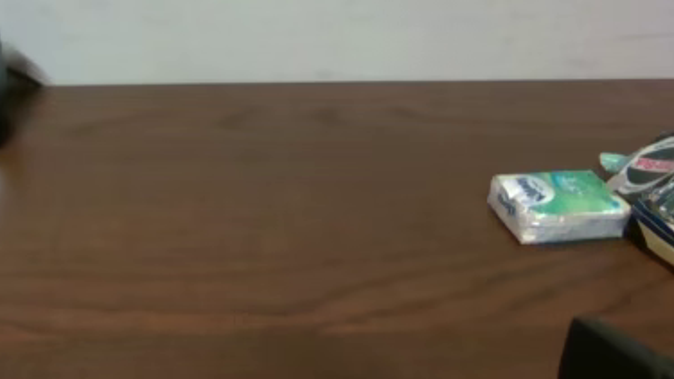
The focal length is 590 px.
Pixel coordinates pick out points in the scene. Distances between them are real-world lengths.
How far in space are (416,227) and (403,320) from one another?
0.09m

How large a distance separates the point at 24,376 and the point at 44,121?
0.30 metres

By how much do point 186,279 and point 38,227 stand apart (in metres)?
0.12

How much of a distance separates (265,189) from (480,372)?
20.3 centimetres

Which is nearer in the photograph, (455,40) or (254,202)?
(254,202)

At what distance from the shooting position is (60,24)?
0.54m

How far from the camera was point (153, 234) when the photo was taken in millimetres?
386

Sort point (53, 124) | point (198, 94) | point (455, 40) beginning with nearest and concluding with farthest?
point (53, 124) < point (198, 94) < point (455, 40)

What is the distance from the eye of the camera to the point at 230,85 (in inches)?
23.74

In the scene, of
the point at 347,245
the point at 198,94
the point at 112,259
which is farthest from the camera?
the point at 198,94

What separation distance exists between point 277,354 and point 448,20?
429 millimetres

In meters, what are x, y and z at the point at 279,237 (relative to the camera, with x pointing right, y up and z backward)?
(-0.040, -0.033, -0.395)

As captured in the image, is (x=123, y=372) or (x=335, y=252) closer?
(x=123, y=372)

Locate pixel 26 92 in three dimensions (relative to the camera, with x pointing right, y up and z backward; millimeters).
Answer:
(-320, 100, -559)

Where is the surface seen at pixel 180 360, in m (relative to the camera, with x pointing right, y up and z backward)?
(-0.082, -0.090, -0.300)

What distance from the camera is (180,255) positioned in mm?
369

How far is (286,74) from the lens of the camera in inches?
24.30

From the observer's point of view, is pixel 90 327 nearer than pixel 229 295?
Yes

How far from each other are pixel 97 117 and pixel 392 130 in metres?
0.27

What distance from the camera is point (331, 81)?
2.062 feet

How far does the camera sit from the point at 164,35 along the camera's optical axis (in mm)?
570

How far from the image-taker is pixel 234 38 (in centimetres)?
58.6

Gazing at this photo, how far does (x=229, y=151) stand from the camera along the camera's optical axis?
0.49 metres
